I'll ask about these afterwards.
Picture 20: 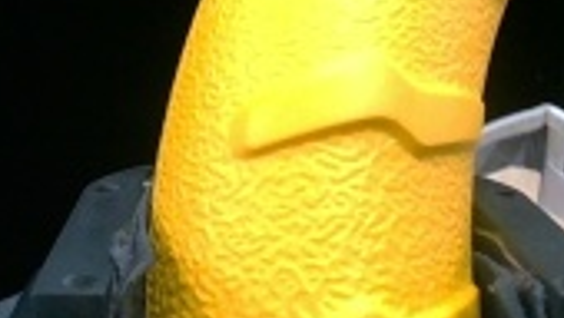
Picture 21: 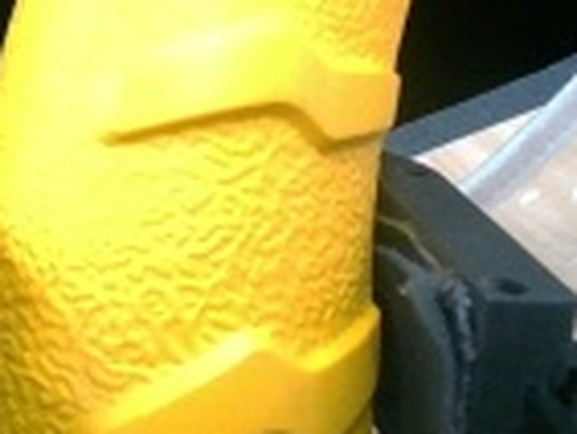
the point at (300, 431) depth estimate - 7.9cm
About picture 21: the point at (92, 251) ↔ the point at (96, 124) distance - 1.1cm
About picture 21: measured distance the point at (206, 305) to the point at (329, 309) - 1.2cm
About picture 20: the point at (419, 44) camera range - 8.1cm
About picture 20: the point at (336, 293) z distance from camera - 7.5cm
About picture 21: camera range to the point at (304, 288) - 7.9cm
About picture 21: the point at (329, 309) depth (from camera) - 8.1cm
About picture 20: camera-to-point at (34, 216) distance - 127.7cm
